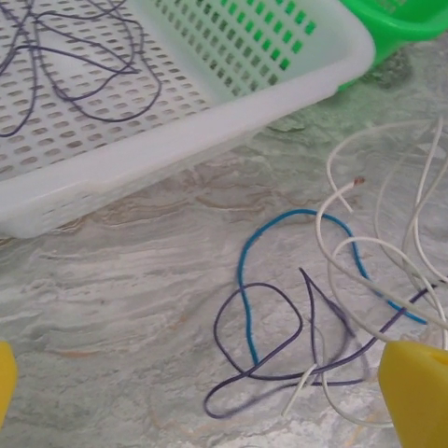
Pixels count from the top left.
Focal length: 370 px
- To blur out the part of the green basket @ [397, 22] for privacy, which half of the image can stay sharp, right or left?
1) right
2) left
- 2) left
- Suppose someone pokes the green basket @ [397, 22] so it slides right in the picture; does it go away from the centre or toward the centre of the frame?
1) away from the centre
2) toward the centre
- 1) away from the centre
